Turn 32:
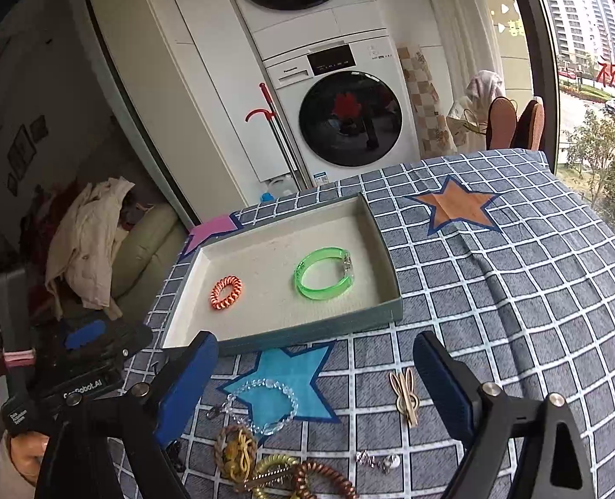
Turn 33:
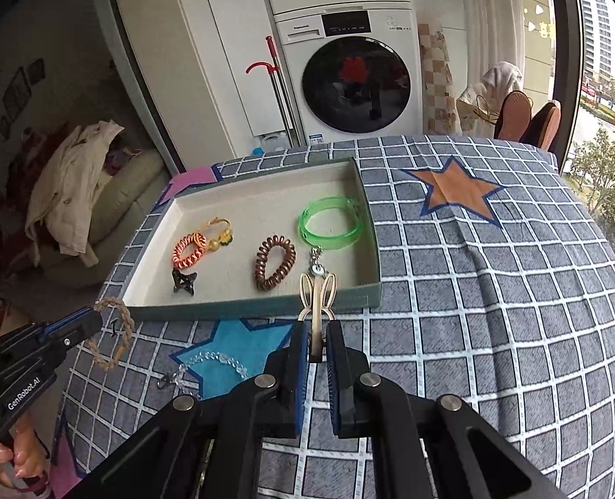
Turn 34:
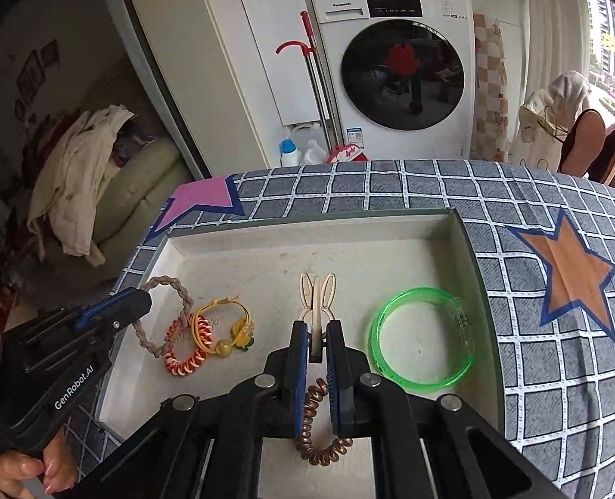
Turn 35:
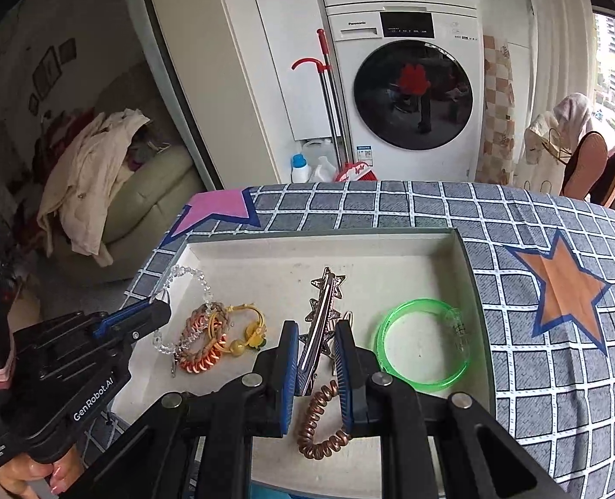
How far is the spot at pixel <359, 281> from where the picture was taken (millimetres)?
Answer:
234 millimeters
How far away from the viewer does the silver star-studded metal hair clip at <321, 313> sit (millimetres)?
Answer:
135 millimeters
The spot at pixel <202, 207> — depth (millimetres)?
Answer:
402 millimeters
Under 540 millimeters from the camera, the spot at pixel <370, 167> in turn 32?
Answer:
no
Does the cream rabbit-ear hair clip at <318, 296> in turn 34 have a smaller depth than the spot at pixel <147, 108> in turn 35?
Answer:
yes
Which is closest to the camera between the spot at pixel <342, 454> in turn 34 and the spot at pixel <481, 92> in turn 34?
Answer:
the spot at pixel <342, 454> in turn 34
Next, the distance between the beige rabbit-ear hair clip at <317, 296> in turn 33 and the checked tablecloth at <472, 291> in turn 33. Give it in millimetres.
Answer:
163 millimeters
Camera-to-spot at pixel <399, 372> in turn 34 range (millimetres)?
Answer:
153 millimeters
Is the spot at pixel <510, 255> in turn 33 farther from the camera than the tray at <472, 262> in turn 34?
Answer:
yes
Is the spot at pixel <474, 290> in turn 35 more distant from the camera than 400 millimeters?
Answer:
no
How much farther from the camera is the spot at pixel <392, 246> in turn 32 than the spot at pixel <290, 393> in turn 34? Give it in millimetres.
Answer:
260 millimeters
